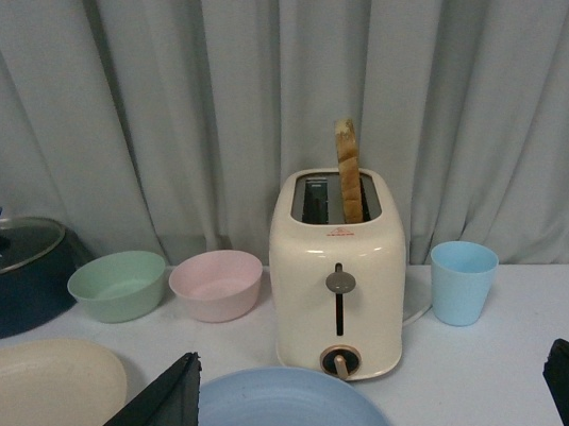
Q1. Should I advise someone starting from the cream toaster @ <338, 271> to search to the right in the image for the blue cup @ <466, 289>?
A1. yes

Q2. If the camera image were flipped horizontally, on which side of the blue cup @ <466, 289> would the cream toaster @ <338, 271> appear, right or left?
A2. right

